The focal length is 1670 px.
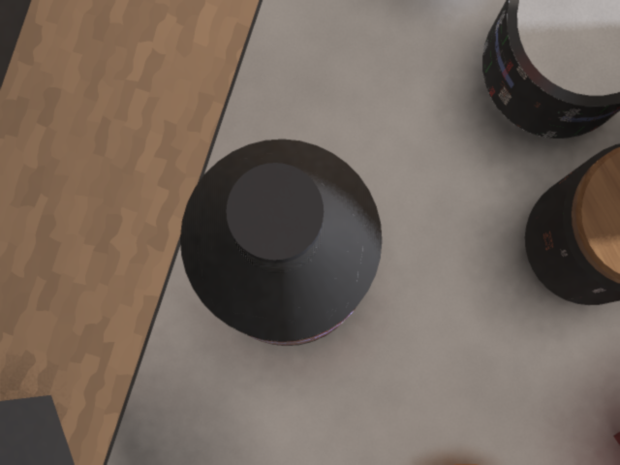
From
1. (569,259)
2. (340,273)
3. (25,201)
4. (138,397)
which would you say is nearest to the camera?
(340,273)

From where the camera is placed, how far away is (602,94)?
71.0 cm

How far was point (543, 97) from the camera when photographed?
28.56 inches

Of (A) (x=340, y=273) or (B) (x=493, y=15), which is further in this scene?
(B) (x=493, y=15)

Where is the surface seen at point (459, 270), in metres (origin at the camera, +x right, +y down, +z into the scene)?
(0.073, 0.019, 0.814)

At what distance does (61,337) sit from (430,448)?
0.826 metres

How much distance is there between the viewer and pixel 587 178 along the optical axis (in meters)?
0.671

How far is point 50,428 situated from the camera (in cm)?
69.9

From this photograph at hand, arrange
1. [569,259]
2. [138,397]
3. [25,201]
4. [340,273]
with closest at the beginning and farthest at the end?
[340,273]
[569,259]
[138,397]
[25,201]

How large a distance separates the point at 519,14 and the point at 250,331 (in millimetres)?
193

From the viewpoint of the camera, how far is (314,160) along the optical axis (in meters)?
0.614

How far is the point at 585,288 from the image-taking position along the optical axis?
0.725 meters

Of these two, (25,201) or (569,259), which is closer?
(569,259)

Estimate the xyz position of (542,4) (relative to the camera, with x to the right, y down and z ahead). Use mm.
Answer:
(99, -97, 713)

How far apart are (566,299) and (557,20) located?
0.505ft

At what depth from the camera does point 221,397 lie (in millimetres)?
810

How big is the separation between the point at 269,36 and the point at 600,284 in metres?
0.226

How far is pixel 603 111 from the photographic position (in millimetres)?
734

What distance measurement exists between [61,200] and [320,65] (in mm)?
807

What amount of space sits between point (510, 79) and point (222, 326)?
0.185m

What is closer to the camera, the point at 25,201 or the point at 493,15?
the point at 493,15

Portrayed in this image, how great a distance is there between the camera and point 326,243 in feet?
1.907

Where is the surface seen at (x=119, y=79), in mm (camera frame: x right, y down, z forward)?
(-182, -146, 1600)
